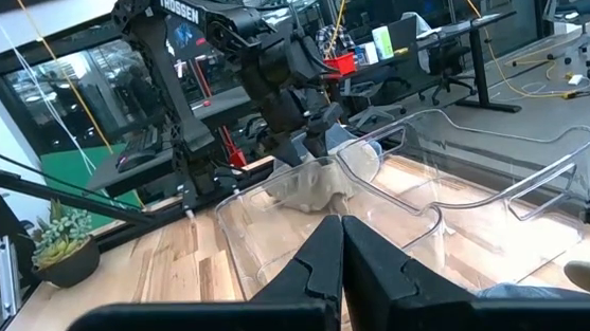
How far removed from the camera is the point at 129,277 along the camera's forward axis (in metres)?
0.577

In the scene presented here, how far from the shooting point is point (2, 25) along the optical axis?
3047mm

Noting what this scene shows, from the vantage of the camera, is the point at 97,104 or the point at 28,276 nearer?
the point at 28,276

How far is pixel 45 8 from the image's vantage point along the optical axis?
3.065 m

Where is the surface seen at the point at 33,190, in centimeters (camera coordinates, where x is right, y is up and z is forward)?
(-49.1, -4.8, 66.0)

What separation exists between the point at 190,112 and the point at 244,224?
26.0cm

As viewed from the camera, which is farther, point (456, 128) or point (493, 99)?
point (493, 99)

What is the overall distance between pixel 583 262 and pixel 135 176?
3.602 feet

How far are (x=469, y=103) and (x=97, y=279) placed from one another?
3.296 meters

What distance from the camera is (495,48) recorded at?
394.1 cm

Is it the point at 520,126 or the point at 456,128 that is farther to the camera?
the point at 456,128

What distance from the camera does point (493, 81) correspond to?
354.0 centimetres

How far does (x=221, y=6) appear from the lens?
509mm

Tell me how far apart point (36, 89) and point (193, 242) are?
356.9 cm

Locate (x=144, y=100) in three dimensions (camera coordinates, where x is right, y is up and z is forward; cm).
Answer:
(-150.1, 64.6, 349.3)

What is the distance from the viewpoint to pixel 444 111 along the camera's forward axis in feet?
10.347

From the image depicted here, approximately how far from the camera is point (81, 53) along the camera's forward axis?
3.277 metres

